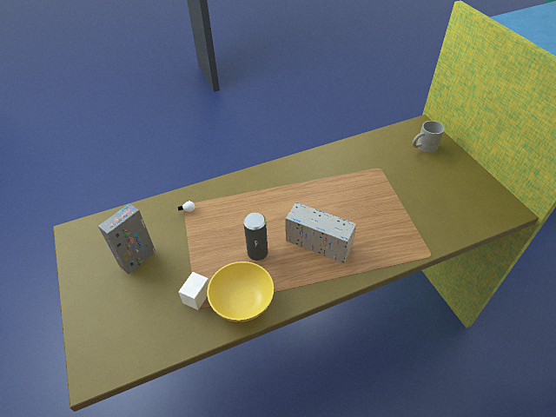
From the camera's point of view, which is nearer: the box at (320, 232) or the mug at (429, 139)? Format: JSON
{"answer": "box"}
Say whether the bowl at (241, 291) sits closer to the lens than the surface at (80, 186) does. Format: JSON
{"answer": true}
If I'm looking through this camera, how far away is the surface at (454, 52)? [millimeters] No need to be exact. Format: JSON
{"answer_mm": 1255}
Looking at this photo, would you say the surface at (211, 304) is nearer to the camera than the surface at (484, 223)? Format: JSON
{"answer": true}
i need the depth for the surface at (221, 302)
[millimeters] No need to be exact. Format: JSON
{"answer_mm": 990}
